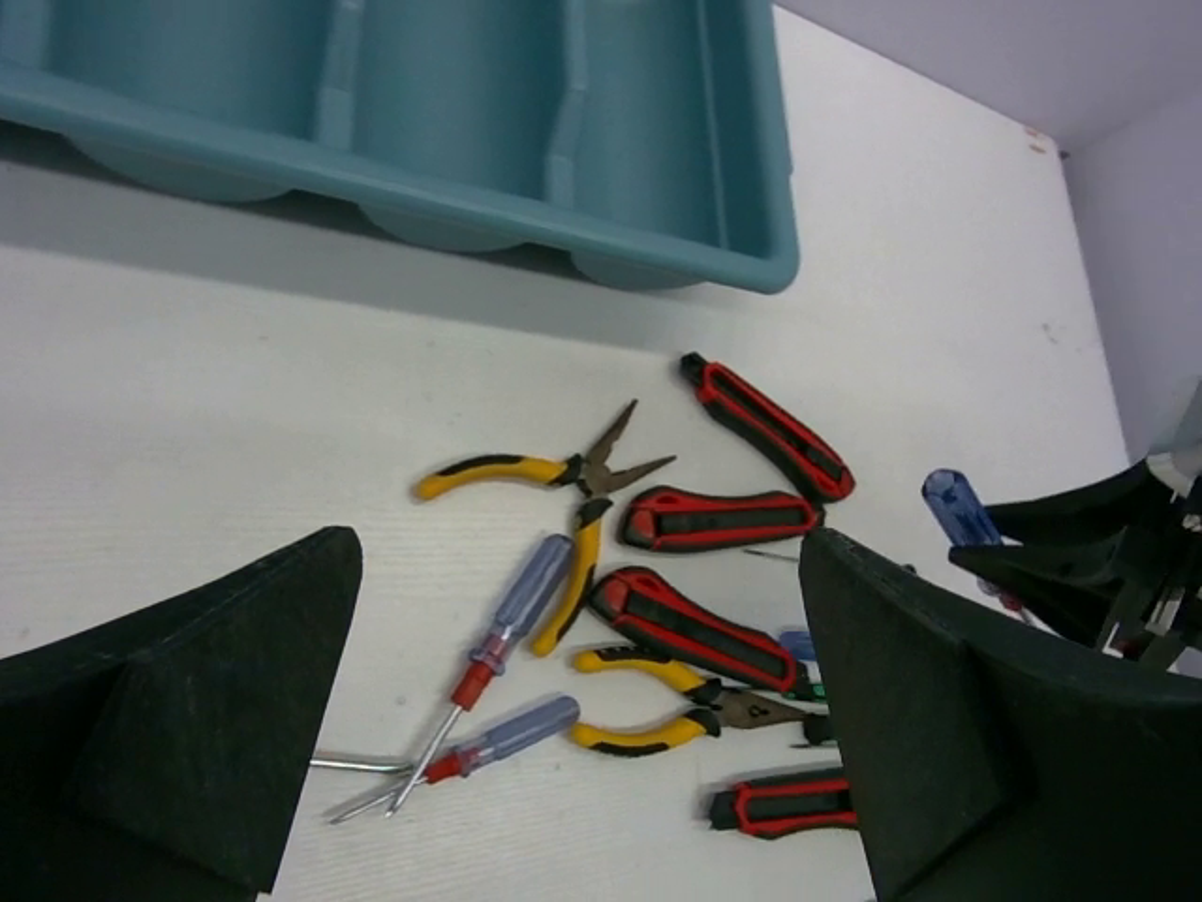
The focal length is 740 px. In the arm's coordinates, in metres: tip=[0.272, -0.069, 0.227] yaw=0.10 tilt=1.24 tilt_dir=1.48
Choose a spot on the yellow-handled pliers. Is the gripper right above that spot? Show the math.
Yellow-handled pliers: at (586, 470)
Spot straight below the gripper: (353, 626)
Offset right in the picture ≈ 0.117 m
Offset up in the picture ≈ 0.091 m
Picture right, in the arm's axes = (cos(yaw), sin(yaw)) = (cos(0.10), sin(0.10)) = (0.995, 0.100)
Picture up, in the arm's axes = (-sin(yaw), cos(yaw)) = (-0.100, 0.995)
Move = offset right · picture right + offset up · picture up = 0.117 · (0.995, 0.100) + 0.091 · (-0.100, 0.995) = (0.107, 0.102) m
Goal = tip + move = (0.272, -0.069) + (0.107, 0.102) = (0.379, 0.033) m
Length of the move = √(0.107² + 0.102²) = 0.148 m
Lined up (within 0.02 m)? 0.148 ≥ 0.02, so no
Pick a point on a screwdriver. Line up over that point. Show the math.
Screwdriver: at (545, 572)
Spot straight below the gripper: (353, 626)
Offset right in the picture ≈ 0.093 m
Offset up in the picture ≈ 0.031 m
Picture right, in the arm's axes = (cos(yaw), sin(yaw)) = (cos(0.10), sin(0.10)) = (0.995, 0.100)
Picture up, in the arm's axes = (-sin(yaw), cos(yaw)) = (-0.100, 0.995)
Move = offset right · picture right + offset up · picture up = 0.093 · (0.995, 0.100) + 0.031 · (-0.100, 0.995) = (0.089, 0.040) m
Goal = tip + move = (0.272, -0.069) + (0.089, 0.040) = (0.361, -0.029) m
Length of the move = √(0.089² + 0.040²) = 0.098 m
Lined up to begin with (within 0.02 m)? 0.098 ≥ 0.02, so no
